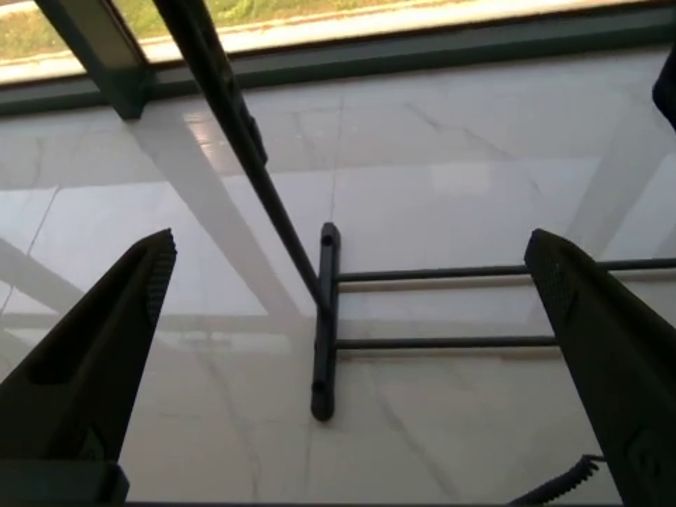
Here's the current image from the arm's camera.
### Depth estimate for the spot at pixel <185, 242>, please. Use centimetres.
82.3 centimetres.

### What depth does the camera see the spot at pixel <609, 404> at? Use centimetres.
17.1 centimetres.

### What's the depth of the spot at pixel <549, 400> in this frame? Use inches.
24.2 inches.

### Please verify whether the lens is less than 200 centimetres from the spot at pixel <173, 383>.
Yes.

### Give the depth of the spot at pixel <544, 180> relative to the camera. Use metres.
0.747 metres.

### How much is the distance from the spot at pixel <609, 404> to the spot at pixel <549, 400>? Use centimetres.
49.7 centimetres.

